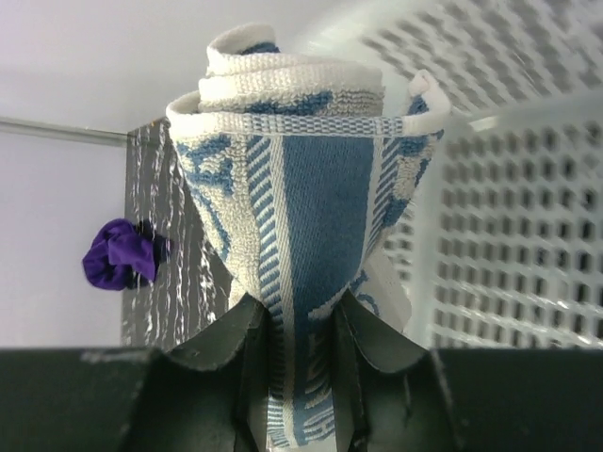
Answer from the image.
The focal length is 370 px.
> Using depth, how far is point x=105, y=263 from point x=165, y=83? I need it in centimeters.
~54.3 cm
> How far into the scene is point x=188, y=130, counting from the camera? I need it in centimeters.
~8.6 cm
> Which of these two is further from the camera: point x=323, y=383, point x=398, y=54?
point x=398, y=54
> how far away is point x=323, y=383 from point x=398, y=54
I need it in centimeters.
~18.0 cm
> How far is point x=470, y=71 from where the picture was taken? I need it in centimeters.
~21.8 cm
> Length of the straight line joining point x=470, y=71 and point x=157, y=282? I need it in centimeters.
~65.5 cm
> distance camera point x=157, y=282
I need it in centimeters.
~71.2 cm
> which one closer to camera, point x=105, y=263 or point x=165, y=83?
point x=165, y=83
